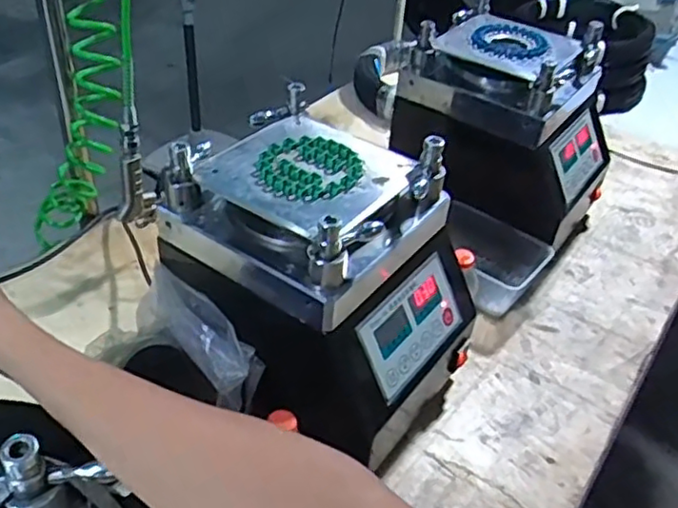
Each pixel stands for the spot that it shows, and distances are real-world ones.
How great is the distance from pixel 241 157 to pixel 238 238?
3.30 inches

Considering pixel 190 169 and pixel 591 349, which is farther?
pixel 591 349

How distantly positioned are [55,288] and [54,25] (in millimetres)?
339

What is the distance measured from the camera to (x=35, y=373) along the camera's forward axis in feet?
1.25

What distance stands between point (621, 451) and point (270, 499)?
60.64 inches

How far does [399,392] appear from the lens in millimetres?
639

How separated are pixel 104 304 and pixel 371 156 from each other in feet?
1.39

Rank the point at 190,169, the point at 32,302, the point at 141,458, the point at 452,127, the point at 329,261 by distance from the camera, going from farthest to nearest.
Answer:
1. the point at 452,127
2. the point at 32,302
3. the point at 190,169
4. the point at 329,261
5. the point at 141,458

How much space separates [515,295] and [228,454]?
607 millimetres

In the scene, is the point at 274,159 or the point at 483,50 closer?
the point at 274,159

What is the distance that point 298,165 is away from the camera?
639mm

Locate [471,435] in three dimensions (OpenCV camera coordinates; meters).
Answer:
(0.149, 0.204, 0.739)

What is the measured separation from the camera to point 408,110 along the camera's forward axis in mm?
965

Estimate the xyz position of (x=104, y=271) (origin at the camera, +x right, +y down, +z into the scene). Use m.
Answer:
(-0.327, 0.024, 0.903)

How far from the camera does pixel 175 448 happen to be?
362 millimetres

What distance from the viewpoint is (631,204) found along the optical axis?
1.14 metres

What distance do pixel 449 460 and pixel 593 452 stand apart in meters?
0.17

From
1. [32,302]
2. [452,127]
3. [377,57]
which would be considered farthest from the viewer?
[377,57]

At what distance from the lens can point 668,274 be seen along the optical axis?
99.8 cm

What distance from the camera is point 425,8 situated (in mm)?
1726

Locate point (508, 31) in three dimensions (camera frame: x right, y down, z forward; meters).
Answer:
(0.244, -0.322, 0.953)

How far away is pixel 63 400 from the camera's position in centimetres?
37.8
